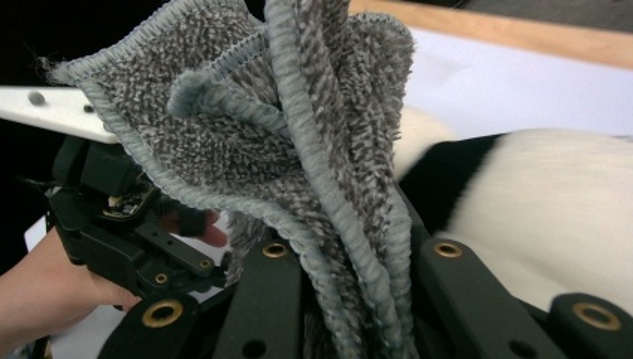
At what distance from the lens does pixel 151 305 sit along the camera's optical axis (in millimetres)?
60

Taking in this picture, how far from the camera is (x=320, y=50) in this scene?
0.073m

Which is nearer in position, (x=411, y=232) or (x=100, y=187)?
(x=411, y=232)

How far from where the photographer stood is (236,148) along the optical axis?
0.287 feet

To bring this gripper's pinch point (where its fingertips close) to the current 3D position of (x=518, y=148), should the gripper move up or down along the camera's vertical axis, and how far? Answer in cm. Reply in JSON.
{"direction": "up", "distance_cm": 3.0}

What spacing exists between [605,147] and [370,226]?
24.7cm

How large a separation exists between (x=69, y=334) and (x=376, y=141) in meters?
0.380

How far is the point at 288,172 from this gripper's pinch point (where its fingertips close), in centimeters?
3.0

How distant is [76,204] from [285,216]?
0.484 feet

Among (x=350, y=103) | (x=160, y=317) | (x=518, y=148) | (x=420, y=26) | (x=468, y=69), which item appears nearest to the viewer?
(x=160, y=317)

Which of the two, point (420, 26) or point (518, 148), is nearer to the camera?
point (518, 148)

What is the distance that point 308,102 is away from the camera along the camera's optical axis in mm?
73

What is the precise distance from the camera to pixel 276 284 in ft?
0.210

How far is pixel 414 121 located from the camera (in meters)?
0.302

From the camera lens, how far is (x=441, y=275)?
6.5 centimetres

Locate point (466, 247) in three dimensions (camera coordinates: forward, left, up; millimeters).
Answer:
(75, -35, -16)

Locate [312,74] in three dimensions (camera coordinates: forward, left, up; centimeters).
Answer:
(7.3, 0.1, 2.4)

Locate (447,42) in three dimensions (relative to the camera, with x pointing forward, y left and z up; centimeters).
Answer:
(34.4, -14.0, 14.5)

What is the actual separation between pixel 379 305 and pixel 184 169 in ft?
0.199

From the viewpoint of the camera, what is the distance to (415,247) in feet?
0.260

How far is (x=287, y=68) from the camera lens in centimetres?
7.2

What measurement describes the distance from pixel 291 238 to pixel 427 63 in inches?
12.53

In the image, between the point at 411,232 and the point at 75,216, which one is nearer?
the point at 411,232

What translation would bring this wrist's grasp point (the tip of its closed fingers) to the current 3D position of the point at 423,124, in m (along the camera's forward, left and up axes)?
(0.184, -0.089, 0.056)

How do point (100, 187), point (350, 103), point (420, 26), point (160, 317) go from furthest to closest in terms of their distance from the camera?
point (420, 26) > point (100, 187) > point (350, 103) > point (160, 317)

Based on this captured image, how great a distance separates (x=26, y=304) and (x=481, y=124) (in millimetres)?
345

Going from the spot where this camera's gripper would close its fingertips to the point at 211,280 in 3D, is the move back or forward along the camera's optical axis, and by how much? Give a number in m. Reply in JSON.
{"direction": "forward", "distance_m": 0.054}
